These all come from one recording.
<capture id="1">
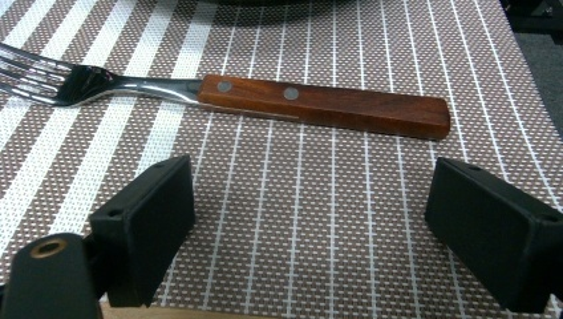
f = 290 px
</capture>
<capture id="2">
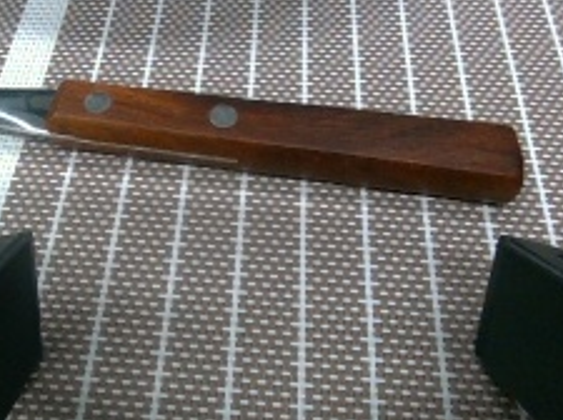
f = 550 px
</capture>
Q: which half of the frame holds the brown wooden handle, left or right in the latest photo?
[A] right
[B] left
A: A
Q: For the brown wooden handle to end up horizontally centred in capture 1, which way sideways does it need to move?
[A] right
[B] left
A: B
